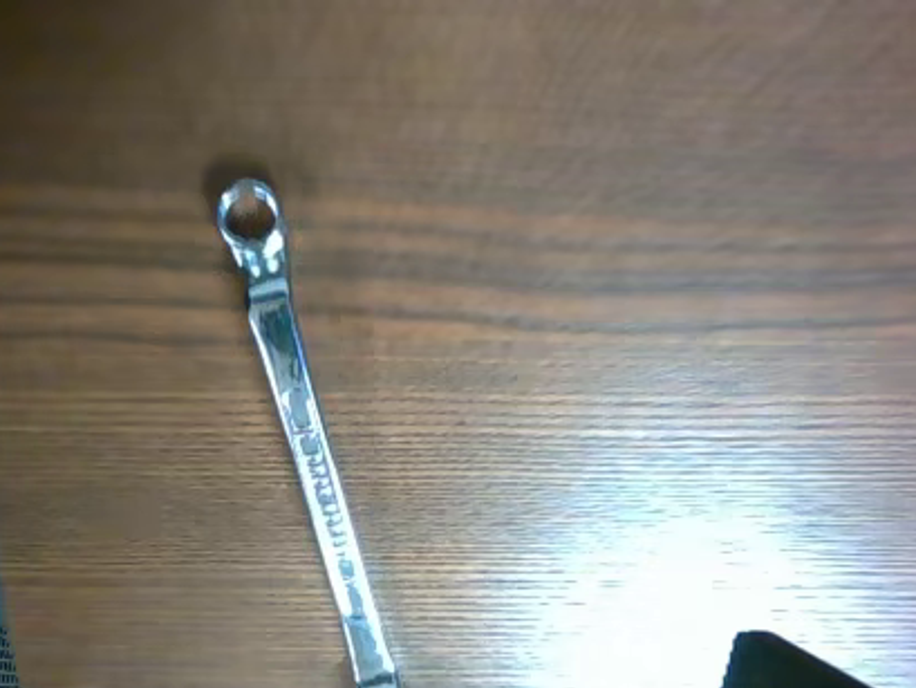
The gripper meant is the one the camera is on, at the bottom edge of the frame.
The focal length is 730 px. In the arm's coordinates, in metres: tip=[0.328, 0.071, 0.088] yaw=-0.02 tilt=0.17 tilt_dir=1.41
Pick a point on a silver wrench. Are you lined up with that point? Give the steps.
Silver wrench: pixel (247, 214)
Going straight down, the gripper lands at: (360, 438)
Gap right in the picture ≈ -0.027 m
Gap up in the picture ≈ 0.056 m
Picture right, in the arm's axes = (cos(yaw), sin(yaw)) = (cos(-0.02), sin(-0.02)) = (1.000, -0.020)
Picture up, in the arm's axes = (-sin(yaw), cos(yaw)) = (0.020, 1.000)
Move = gap right × picture right + gap up × picture up = -0.027 × (1.000, -0.020) + 0.056 × (0.020, 1.000) = (-0.026, 0.057) m
Target = tip + move = (0.328, 0.071) + (-0.026, 0.057) = (0.302, 0.128) m
Distance to move = √((-0.026)² + 0.057²) = 0.063 m
Lined up (within 0.02 m)? 0.063 ≥ 0.02, so no
